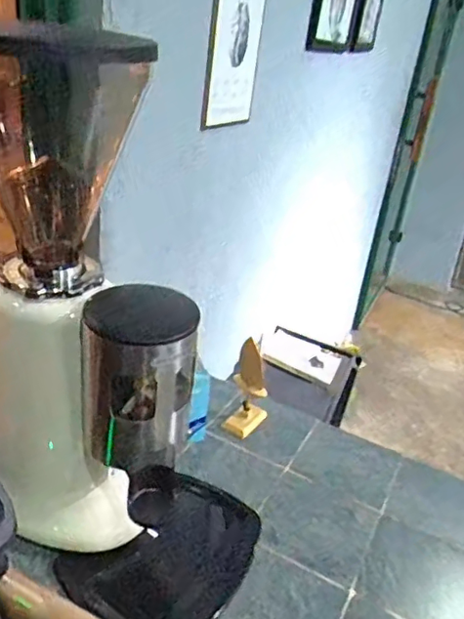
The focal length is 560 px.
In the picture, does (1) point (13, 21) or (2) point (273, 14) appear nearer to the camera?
(1) point (13, 21)

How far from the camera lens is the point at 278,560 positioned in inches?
28.56

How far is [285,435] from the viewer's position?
960mm

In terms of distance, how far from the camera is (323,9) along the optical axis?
1409 mm

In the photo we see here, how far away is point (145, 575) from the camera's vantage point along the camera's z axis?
671 millimetres

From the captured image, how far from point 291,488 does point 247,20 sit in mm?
853

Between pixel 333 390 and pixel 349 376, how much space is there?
12.2 centimetres

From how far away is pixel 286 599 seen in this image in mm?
679

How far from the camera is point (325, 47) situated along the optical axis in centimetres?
155.5

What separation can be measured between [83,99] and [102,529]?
22.67 inches

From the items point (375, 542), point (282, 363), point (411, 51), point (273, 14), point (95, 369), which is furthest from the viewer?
point (411, 51)

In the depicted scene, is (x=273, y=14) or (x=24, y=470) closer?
(x=24, y=470)

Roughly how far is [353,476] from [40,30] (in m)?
0.789

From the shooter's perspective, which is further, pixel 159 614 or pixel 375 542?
pixel 375 542

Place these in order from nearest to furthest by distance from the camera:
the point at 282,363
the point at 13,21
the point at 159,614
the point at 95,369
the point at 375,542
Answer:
the point at 95,369, the point at 159,614, the point at 13,21, the point at 375,542, the point at 282,363

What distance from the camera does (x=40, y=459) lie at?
0.684m

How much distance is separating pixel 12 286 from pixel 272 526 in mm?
475

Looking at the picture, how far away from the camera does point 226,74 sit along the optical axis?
1053 mm

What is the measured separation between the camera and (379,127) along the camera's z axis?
2567 mm

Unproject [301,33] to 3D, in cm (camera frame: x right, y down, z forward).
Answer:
(17.1, -68.4, 138.2)

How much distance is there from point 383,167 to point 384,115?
0.833 ft

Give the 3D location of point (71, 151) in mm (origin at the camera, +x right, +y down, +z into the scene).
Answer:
(-233, -229, 802)

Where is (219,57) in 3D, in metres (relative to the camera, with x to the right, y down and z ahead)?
(-0.023, -0.461, 1.015)
